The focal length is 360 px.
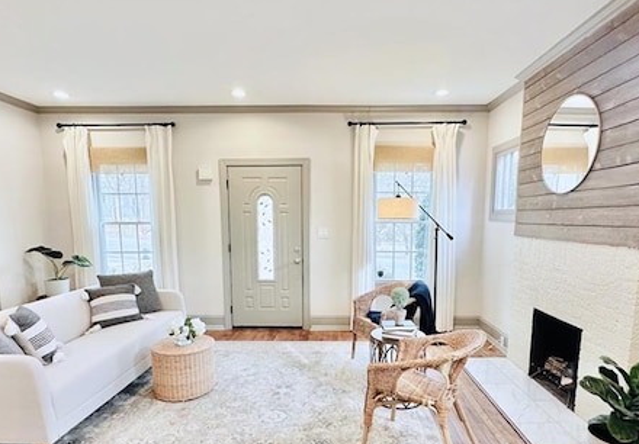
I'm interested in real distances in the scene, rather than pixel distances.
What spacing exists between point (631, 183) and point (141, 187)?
4837 millimetres

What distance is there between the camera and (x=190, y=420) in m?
2.51

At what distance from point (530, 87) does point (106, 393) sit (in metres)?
4.22

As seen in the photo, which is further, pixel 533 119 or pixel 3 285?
pixel 3 285

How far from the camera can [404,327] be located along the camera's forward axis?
2715 mm

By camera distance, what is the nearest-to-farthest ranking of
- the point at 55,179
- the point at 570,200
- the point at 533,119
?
the point at 570,200
the point at 533,119
the point at 55,179

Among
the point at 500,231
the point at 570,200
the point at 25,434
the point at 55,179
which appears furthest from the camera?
the point at 55,179

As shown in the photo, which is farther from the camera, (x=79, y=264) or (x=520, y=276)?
(x=79, y=264)

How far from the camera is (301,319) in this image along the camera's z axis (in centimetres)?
455

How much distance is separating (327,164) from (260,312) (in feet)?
6.78

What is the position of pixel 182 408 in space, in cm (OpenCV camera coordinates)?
(-102, 140, 266)

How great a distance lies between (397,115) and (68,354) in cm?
392

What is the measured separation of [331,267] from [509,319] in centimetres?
208

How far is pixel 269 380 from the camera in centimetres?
309

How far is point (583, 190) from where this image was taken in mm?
2418

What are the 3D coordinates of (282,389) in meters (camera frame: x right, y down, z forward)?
(-0.30, 1.41, 2.93)

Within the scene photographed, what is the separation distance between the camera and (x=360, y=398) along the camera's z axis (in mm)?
2758

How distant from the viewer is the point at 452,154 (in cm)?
416

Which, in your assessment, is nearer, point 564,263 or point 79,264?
point 564,263

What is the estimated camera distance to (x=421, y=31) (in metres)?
2.55

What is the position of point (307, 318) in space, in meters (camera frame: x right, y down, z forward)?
(-0.14, 1.24, 4.52)

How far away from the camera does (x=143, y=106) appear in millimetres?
4517

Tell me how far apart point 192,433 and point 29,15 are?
9.55 feet
